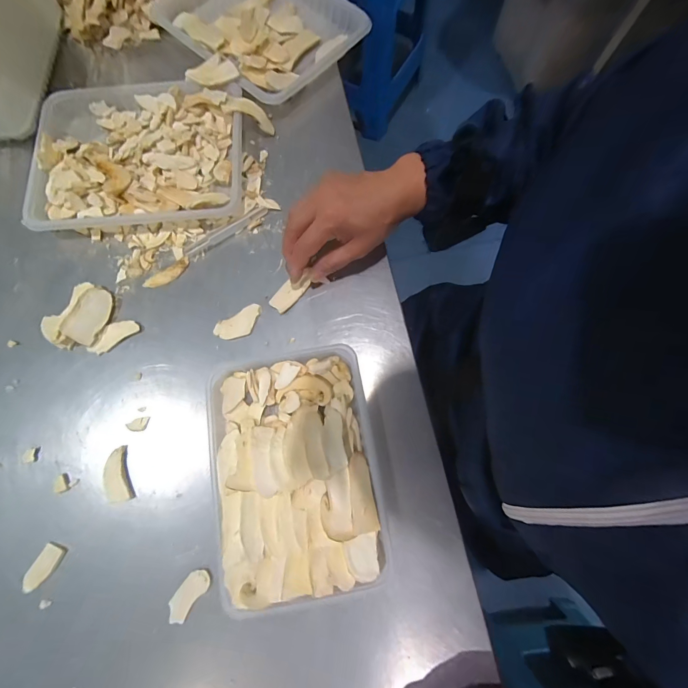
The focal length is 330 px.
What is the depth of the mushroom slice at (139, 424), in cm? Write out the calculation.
Opposite edges: (125, 426), (148, 422)
Real size: about 2.5 cm
Size in the image = sqrt((148 - 125)^2 + (426 - 422)^2) = 23 px
Depth = focal length * real size / size in the image = 330 * 2.5 / 23 = 35.9 cm
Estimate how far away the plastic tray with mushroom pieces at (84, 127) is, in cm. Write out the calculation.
Opposite edges: (31, 158), (242, 152)
Real size: about 26.9 cm
Size in the image = sqrt((242 - 31)^2 + (158 - 152)^2) = 211 px
Depth = focal length * real size / size in the image = 330 * 26.9 / 211 = 42.1 cm
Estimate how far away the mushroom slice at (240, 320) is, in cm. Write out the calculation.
Opposite edges: (213, 334), (260, 308)
Real size: about 6.2 cm
Size in the image = sqrt((260 - 213)^2 + (334 - 308)^2) = 54 px
Depth = focal length * real size / size in the image = 330 * 6.2 / 54 = 37.9 cm
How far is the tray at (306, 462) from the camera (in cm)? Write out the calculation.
Opposite edges: (273, 361), (308, 598)
Real size: about 24.0 cm
Size in the image = sqrt((308 - 273)^2 + (598 - 361)^2) = 240 px
Depth = focal length * real size / size in the image = 330 * 24.0 / 240 = 33.0 cm
